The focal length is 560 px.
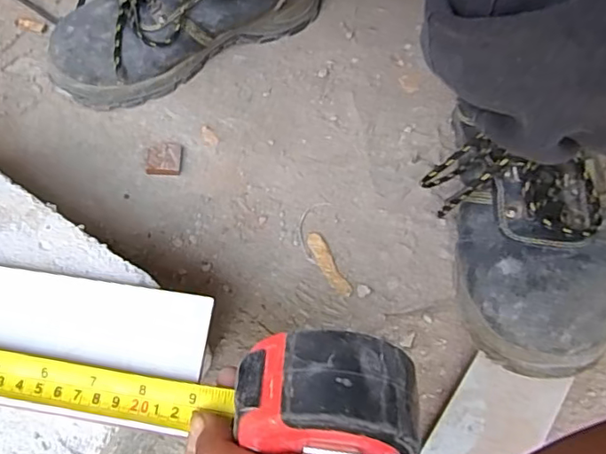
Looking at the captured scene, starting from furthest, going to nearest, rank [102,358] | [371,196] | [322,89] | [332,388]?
[322,89]
[371,196]
[102,358]
[332,388]

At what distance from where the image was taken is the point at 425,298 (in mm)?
446

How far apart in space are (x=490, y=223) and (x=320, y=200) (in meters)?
0.133

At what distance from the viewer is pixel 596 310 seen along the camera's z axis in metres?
0.377

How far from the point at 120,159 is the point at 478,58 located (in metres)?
0.362

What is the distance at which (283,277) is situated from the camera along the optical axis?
440 mm

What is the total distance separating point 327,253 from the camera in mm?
453

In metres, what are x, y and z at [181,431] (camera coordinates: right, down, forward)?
(-0.059, 0.099, 0.263)

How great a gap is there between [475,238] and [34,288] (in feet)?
0.982

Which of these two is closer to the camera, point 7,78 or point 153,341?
point 153,341

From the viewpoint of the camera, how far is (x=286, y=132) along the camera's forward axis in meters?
0.512

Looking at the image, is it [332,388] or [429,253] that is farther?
[429,253]

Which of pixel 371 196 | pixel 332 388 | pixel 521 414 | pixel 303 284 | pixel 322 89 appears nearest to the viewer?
pixel 332 388

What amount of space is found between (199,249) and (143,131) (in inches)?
5.28

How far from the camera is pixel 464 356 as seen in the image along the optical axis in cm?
42.4

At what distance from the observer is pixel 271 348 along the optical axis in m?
0.225

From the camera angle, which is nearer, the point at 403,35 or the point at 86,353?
the point at 86,353

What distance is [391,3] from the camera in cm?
61.6

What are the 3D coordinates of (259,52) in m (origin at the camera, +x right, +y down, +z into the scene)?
(-0.045, -0.171, 0.562)

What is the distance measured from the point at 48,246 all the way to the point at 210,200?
17.5 cm

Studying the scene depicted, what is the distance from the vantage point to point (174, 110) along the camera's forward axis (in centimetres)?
51.4

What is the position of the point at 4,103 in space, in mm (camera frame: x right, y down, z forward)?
(-277, -116, 497)

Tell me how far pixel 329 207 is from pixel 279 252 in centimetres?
6.0
